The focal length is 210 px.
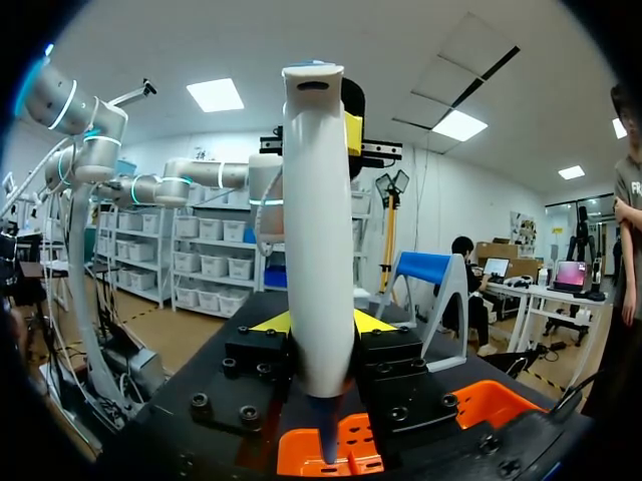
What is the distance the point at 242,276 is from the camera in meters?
2.245

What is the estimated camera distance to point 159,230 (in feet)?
6.747

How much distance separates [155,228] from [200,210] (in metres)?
0.705

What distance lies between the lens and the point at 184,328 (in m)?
1.737

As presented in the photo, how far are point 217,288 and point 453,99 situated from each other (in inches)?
140.39

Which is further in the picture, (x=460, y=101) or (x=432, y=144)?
(x=432, y=144)

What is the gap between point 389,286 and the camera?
2.140 ft

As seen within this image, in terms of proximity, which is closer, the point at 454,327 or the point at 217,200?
the point at 454,327

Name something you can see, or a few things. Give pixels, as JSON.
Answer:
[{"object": "orange bin", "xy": [482, 402]}, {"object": "pipette", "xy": [316, 230]}]

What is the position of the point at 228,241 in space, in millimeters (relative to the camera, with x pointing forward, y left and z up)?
(2240, 1109, -66)

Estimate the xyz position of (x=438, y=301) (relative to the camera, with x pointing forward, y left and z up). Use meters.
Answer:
(0.374, -0.231, -0.135)

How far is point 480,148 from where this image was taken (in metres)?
2.475

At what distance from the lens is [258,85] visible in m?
1.791

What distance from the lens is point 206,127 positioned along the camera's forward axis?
2600 millimetres

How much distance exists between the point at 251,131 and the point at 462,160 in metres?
3.572

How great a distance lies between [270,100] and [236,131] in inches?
37.96

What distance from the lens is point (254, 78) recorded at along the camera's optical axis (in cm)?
166.5

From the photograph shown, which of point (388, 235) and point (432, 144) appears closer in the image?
point (388, 235)
